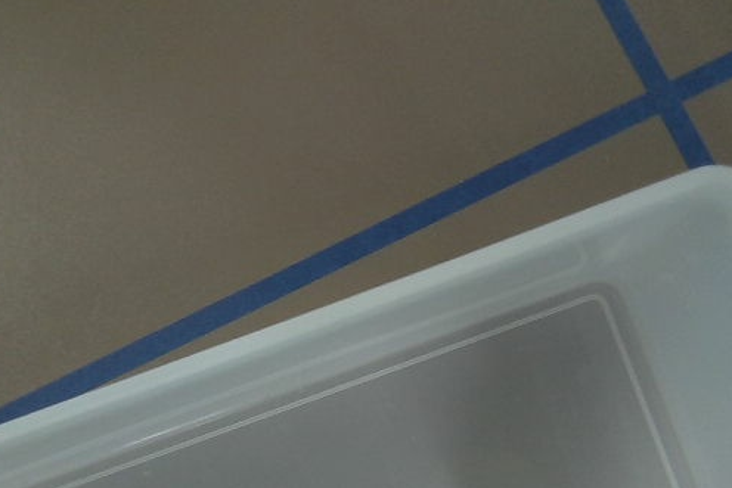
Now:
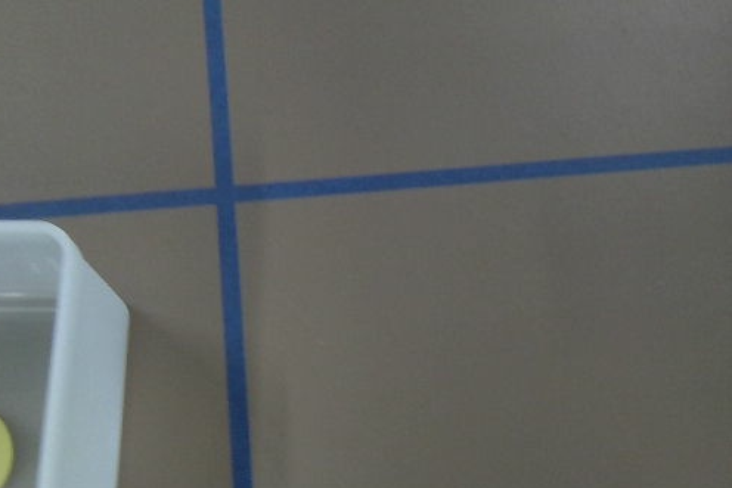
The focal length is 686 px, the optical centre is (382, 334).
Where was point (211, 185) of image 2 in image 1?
[650, 90]
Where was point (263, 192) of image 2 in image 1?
[719, 74]
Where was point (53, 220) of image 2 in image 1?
[475, 210]
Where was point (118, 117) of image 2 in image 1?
[494, 51]
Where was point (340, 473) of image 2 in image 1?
out of view
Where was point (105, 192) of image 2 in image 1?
[522, 150]
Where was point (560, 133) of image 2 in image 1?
out of view
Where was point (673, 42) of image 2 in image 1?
out of view
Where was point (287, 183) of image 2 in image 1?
out of view
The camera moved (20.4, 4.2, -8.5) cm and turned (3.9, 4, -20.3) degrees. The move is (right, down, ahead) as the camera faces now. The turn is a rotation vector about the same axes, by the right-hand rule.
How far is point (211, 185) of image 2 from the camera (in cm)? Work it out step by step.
In image 1: (650, 90)
Lens distortion: small
Corrected for the turn = (650, 90) rotated by (-3.9, -4, 20.3) degrees = (650, 241)
Shift in x = 650 − 211 = 439 px
Pixels from centre = 650 − 382 = 268 px
Depth = (focal length × move right − pixels from centre × move ahead) ÷ shift = (686 × 20.4 − 268 × (-8.5)) ÷ 439 = (13994.4 − (-2278)) ÷ 439 = 16272.4 ÷ 439 = 37.1 cm
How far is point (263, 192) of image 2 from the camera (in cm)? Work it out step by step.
In image 1: (719, 74)
Lens distortion: small
Corrected for the turn = (719, 74) rotated by (-3.9, -4, 20.3) degrees = (714, 250)
Shift in x = 714 − 263 = 451 px
Pixels from centre = 714 − 382 = 332 px
Depth = (focal length × move right − pixels from centre × move ahead) ÷ shift = (686 × 20.4 − 332 × (-8.5)) ÷ 451 = (13994.4 − (-2822)) ÷ 451 = 16816.4 ÷ 451 = 37.3 cm
